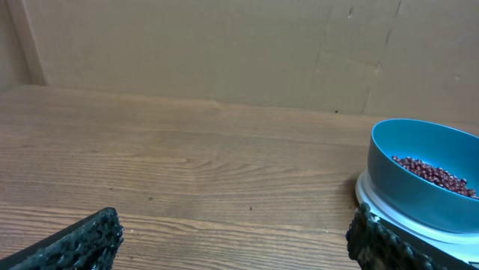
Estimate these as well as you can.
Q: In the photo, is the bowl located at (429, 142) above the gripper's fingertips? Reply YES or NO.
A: YES.
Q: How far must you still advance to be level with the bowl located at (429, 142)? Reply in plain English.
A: Around 0.24 m to go.
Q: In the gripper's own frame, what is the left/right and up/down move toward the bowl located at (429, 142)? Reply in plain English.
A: Go 0.28 m right and 0.09 m down.
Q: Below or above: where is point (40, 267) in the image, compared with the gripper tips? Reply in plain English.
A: Point (40, 267) appears below the gripper tips in the image.
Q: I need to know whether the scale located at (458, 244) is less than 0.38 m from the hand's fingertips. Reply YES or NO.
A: YES
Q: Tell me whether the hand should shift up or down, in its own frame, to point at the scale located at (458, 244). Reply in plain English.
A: Move down.
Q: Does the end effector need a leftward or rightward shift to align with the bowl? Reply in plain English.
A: I'm going with right.
